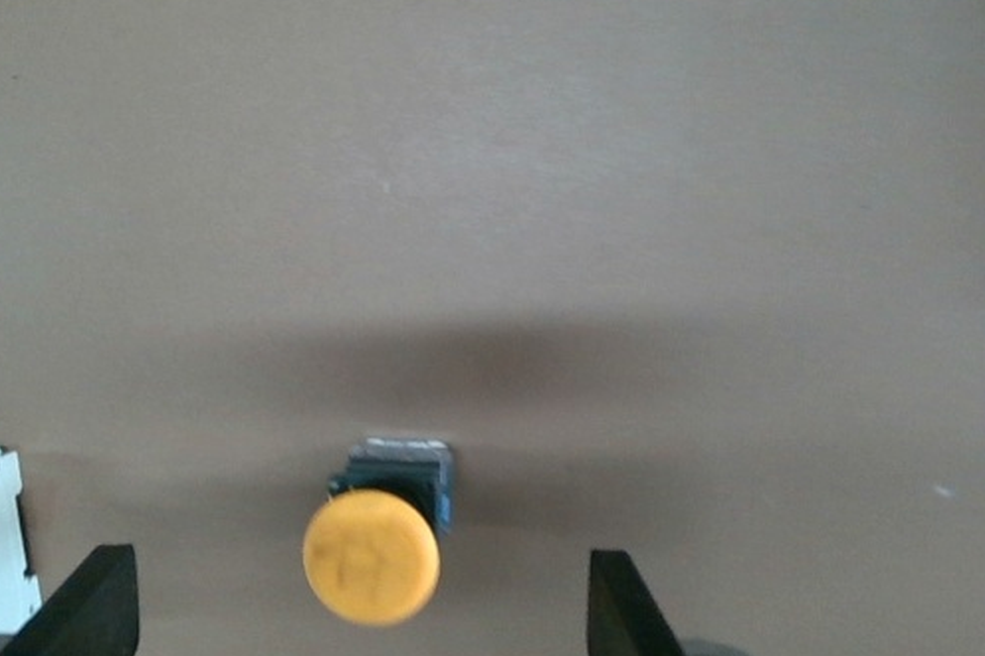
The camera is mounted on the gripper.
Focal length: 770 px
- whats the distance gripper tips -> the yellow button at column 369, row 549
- 56 mm
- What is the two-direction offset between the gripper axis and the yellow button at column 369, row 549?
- left by 3 mm, down by 20 mm
